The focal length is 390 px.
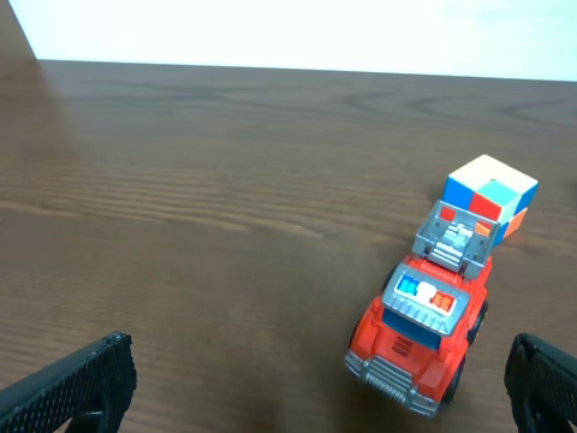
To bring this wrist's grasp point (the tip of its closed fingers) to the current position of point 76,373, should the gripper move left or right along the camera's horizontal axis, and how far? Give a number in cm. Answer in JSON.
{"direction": "left", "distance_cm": 4.6}

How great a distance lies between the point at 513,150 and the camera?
0.406m

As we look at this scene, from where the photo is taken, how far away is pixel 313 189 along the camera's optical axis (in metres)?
0.376

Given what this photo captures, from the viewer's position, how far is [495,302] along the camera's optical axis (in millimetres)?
269

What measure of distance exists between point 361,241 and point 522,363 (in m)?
0.233

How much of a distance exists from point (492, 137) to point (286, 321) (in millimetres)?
323

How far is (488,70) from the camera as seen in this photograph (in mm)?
543

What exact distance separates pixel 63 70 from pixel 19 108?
0.129 metres

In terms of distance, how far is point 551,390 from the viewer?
0.077 meters

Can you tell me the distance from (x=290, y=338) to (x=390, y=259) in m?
0.103

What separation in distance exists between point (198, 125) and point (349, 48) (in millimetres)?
252

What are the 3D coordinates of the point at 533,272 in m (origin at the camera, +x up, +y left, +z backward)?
(-0.043, -0.188, -0.286)

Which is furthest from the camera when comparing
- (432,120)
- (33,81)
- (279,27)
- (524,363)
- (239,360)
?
(33,81)

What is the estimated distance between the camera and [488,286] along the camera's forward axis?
280 mm

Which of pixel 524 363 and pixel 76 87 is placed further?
pixel 76 87

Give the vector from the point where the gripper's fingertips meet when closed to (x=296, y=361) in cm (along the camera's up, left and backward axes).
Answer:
(-5.8, 0.0, -15.3)

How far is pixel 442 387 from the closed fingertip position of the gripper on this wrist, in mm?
136

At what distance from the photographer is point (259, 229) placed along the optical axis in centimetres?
33.9

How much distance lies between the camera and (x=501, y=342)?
246 millimetres

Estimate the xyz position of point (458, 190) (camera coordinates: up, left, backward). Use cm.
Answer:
(2.0, -13.3, -29.6)

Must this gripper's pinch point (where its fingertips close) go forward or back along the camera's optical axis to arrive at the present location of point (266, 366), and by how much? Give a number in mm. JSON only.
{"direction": "forward", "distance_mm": 152}

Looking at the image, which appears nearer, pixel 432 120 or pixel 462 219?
pixel 462 219

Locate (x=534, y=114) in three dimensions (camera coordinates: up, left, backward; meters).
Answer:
(0.126, -0.304, -0.461)

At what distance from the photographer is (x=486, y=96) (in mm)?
502

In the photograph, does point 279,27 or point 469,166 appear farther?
point 279,27

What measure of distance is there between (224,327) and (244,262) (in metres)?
0.059

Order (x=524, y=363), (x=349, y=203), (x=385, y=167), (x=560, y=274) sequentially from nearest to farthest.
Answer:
(x=524, y=363) → (x=560, y=274) → (x=349, y=203) → (x=385, y=167)
